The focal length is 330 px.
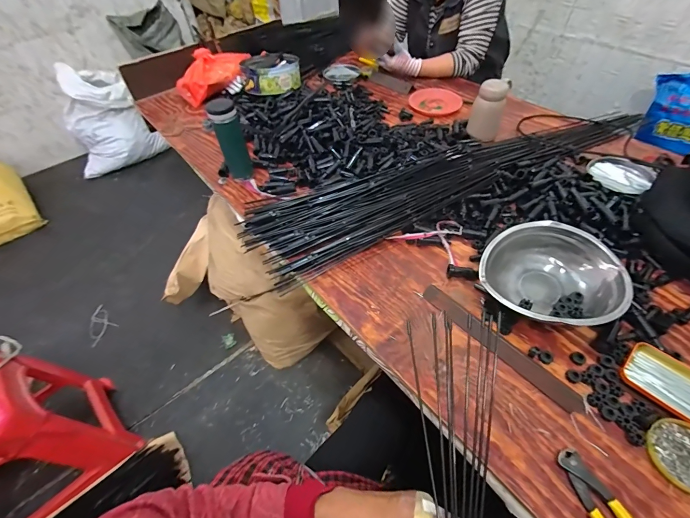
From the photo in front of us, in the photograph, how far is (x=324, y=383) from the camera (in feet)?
4.227

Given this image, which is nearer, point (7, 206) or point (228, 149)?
point (228, 149)

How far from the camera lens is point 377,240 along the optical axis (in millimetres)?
678

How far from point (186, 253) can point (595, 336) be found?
1403 millimetres

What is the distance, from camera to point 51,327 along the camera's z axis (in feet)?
4.966

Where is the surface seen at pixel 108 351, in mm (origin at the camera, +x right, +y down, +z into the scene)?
(-1057, 410, 1462)

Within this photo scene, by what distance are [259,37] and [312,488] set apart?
1.554 meters

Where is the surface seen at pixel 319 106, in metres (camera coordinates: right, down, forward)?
(-0.077, -0.455, 0.976)

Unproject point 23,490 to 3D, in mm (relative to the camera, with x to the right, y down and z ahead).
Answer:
(-1153, 829, 1174)

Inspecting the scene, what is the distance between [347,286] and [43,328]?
65.91 inches

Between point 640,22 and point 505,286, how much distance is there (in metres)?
1.673

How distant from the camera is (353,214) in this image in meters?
0.700

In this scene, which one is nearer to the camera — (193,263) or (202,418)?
(202,418)

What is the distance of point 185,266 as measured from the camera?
139.4cm

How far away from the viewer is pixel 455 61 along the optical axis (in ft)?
3.910

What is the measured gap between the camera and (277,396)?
1.263 metres

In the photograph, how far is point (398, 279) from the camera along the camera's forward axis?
62.2 cm

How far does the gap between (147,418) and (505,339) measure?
1331 millimetres

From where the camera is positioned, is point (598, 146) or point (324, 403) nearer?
point (598, 146)

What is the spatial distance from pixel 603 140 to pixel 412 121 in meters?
0.519

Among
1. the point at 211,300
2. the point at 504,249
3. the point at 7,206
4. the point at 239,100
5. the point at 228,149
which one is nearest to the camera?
the point at 504,249

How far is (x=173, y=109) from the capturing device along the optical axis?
3.861 ft

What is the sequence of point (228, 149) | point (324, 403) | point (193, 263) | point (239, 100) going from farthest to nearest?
point (193, 263) → point (324, 403) → point (239, 100) → point (228, 149)
